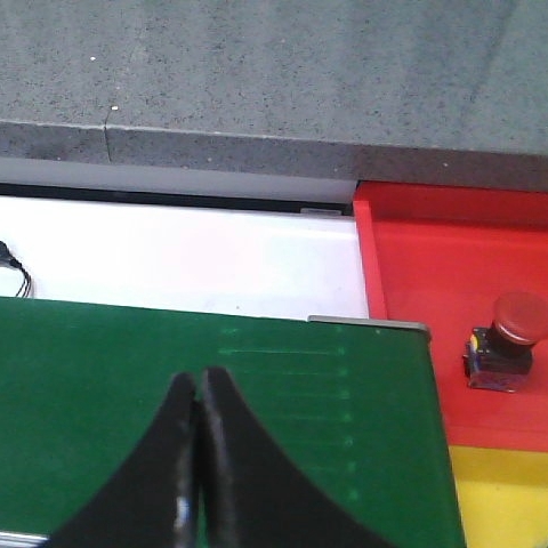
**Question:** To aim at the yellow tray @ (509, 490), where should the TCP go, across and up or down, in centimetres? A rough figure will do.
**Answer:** Adjust 20 centimetres to the right and 19 centimetres down.

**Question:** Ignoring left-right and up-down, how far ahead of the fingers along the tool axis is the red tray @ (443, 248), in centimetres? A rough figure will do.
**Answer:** 37 centimetres forward.

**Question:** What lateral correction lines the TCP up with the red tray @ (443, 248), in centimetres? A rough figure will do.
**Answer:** Close to 22 centimetres to the right.

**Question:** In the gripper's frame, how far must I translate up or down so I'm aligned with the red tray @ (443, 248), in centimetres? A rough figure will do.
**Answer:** The up/down offset of the red tray @ (443, 248) from the tool axis, in the gripper's frame, is 9 centimetres down.

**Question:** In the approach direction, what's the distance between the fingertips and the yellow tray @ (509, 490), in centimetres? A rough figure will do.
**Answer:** Around 18 centimetres to go.

